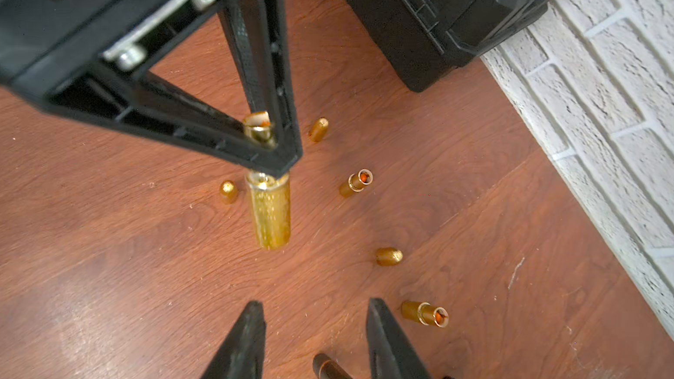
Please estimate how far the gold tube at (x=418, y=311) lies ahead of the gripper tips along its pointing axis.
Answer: Estimated 14.3cm.
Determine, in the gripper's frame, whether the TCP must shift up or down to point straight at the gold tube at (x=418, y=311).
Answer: It's down in the gripper's frame.
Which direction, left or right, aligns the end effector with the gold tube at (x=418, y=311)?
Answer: That's right.
